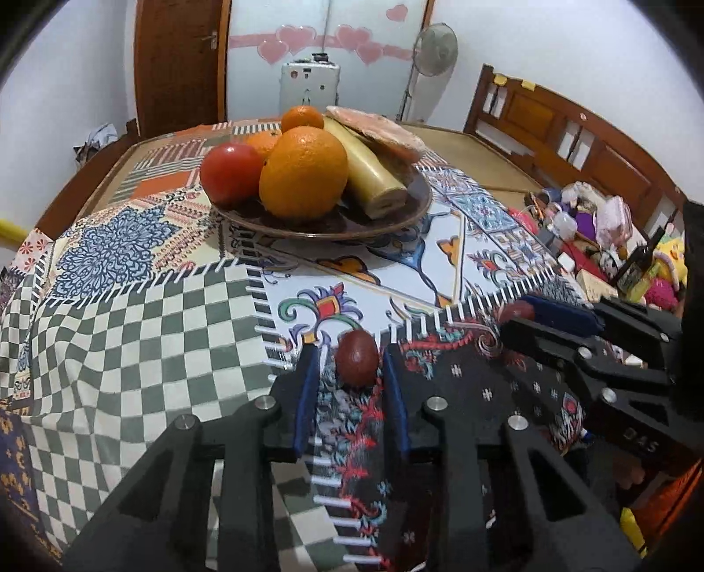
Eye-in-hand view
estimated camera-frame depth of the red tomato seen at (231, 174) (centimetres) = 15.7
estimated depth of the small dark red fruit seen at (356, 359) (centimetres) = 11.6
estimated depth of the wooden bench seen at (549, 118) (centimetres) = 89.4
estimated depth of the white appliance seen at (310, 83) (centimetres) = 132.9
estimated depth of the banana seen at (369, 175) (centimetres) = 18.1
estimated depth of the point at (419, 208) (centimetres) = 20.3
